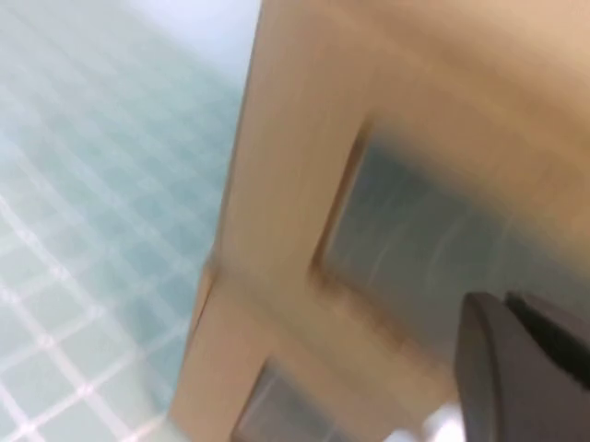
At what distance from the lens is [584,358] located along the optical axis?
85mm

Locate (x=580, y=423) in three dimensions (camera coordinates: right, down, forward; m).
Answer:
(0.036, 0.024, 0.069)

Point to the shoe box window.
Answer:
[415,221]

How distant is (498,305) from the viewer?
10.6cm

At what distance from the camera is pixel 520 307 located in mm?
106

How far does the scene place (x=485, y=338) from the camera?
92 millimetres

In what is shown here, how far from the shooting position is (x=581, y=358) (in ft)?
0.279

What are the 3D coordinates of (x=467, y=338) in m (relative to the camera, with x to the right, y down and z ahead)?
(0.032, 0.020, 0.098)

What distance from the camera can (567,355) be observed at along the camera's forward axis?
0.086m

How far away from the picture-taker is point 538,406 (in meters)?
0.071

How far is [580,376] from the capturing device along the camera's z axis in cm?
8.1
